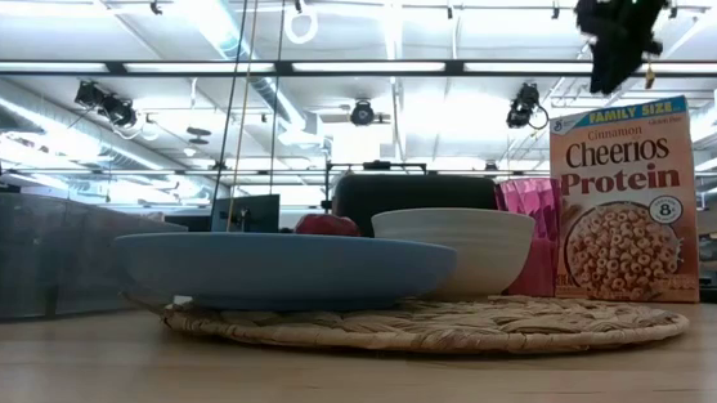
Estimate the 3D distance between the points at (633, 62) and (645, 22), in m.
0.067
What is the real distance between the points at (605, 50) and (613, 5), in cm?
6.1
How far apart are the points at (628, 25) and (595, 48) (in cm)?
5.7
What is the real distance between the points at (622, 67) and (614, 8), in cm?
9.2
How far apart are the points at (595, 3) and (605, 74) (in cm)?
10.2
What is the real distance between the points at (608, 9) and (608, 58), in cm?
6.9
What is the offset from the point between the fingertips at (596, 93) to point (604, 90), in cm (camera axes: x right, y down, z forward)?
1.8, -0.8, 1.2
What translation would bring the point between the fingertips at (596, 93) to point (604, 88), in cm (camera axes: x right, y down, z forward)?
1.7, -1.2, 1.1
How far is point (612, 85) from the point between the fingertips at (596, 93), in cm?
2.9
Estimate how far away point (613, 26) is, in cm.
54.5
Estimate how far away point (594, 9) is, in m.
0.611
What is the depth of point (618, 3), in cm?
60.3
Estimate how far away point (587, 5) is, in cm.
61.2
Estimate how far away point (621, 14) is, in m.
0.596
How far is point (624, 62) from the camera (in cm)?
65.1
